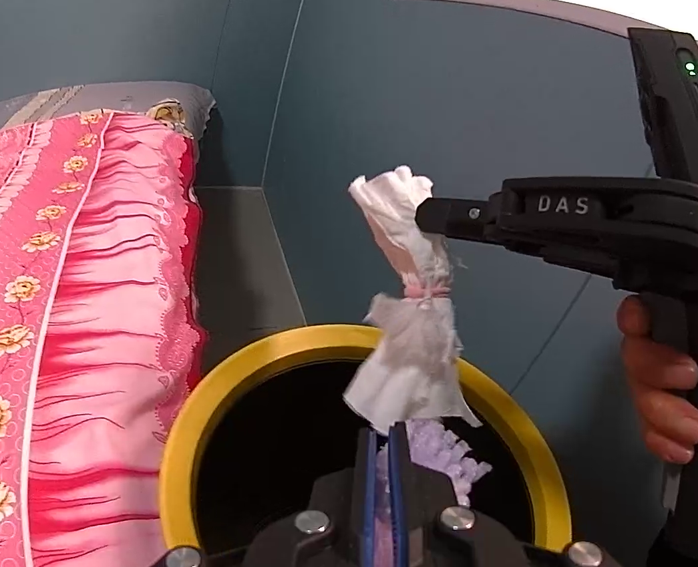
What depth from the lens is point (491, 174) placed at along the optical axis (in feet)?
1.53

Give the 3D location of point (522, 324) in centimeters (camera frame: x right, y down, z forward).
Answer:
(18.9, 4.2, 41.8)

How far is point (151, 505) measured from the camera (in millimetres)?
238

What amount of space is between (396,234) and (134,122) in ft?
2.46

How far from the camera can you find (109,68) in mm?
1220

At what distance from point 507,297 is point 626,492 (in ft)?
0.82

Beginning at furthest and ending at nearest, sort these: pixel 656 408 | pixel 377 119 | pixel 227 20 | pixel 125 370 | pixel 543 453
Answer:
pixel 227 20 → pixel 377 119 → pixel 125 370 → pixel 543 453 → pixel 656 408

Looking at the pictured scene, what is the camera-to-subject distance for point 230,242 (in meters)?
1.40

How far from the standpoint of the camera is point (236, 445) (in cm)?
26.7

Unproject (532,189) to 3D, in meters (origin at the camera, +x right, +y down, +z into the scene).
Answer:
(0.065, -0.036, 0.136)

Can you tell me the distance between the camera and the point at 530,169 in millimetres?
404

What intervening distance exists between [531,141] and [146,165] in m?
0.58

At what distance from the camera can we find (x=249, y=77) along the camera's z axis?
1.45 meters

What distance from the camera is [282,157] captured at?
1455mm

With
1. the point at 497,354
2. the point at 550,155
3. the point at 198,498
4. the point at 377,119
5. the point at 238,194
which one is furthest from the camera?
the point at 238,194

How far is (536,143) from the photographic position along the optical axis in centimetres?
39.3

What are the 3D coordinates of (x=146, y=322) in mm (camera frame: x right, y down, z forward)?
(-205, 33, 378)

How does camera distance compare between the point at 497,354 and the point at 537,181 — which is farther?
the point at 497,354

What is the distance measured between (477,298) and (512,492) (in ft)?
0.87

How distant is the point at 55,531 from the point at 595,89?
58.0 cm

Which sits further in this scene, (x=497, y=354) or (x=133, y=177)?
(x=133, y=177)

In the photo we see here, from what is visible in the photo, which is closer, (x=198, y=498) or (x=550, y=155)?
(x=198, y=498)

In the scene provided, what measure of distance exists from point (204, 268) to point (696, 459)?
4.253ft
